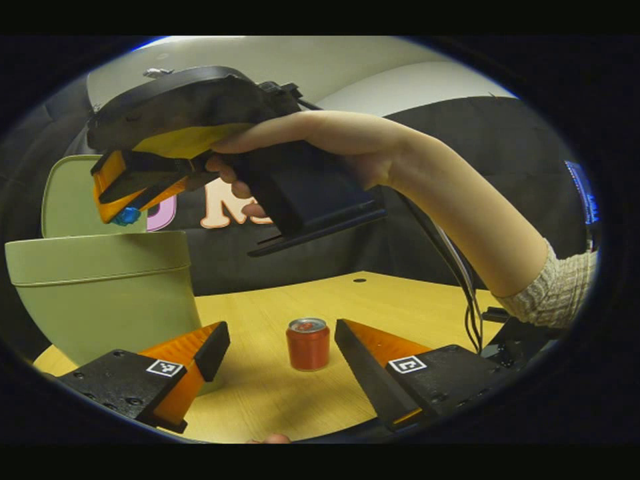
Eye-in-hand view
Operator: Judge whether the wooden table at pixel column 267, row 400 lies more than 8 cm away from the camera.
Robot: yes
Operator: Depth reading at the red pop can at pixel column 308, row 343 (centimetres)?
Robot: 25.7 cm, roughly.
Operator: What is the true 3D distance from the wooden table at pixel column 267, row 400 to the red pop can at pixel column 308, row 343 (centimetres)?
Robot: 11.3 cm
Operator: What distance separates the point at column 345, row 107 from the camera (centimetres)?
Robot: The depth is 195.3 cm.
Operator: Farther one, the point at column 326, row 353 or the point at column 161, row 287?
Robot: The point at column 326, row 353 is more distant.
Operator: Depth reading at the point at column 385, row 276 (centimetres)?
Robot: 94.7 cm.
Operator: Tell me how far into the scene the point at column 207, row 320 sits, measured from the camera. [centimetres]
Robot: 48.0 cm, roughly.
